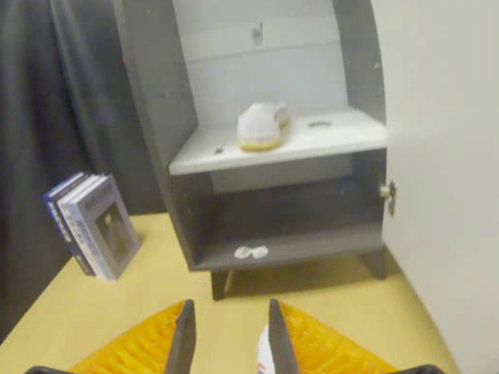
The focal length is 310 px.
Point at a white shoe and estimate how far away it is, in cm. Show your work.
Pixel: (266, 117)
Endpoints: (237, 126), (284, 126)
Size in the image = 284 - 237 = 47 px
Physical size: about 6.8 cm
Depth = focal length * physical size / size in the image = 310 * 6.8 / 47 = 44.9 cm
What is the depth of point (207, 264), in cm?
53.6
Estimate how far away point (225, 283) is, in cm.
61.8
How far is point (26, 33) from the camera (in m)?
0.73
